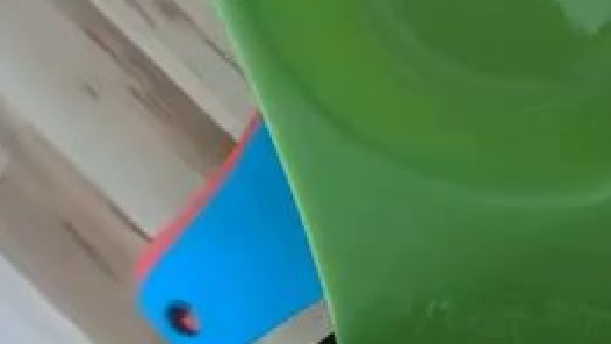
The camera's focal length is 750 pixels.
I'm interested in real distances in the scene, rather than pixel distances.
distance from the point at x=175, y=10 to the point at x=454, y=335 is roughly 0.19 metres
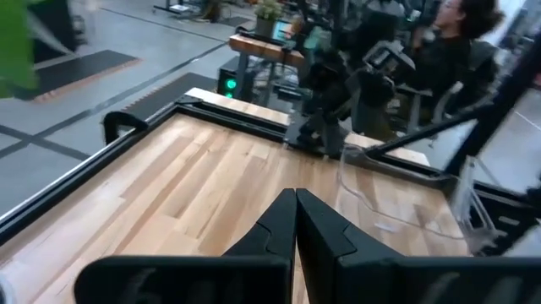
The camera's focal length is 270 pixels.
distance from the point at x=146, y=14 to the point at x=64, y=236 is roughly 5.93 metres
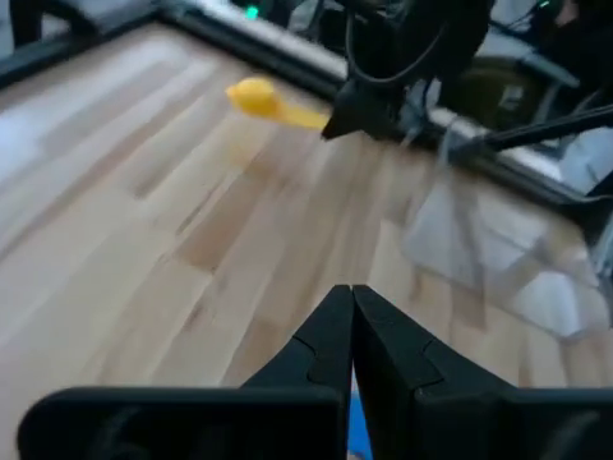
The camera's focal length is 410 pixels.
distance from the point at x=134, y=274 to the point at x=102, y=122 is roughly 0.20 metres
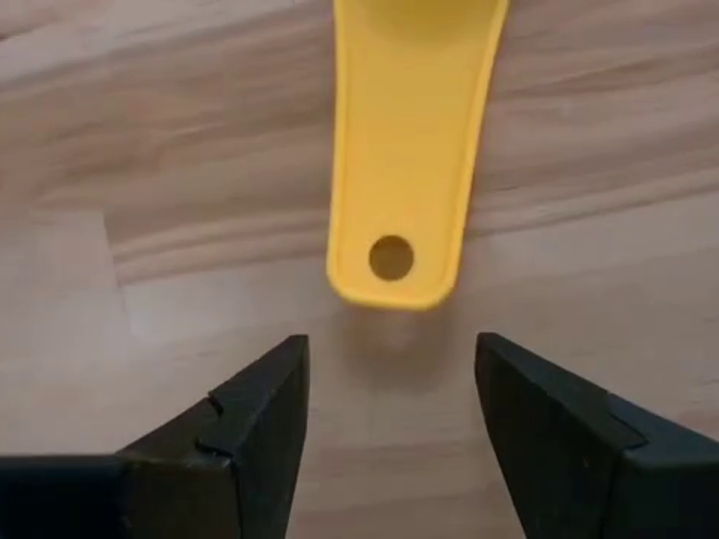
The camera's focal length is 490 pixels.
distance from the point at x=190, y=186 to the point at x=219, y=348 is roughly 0.04 metres
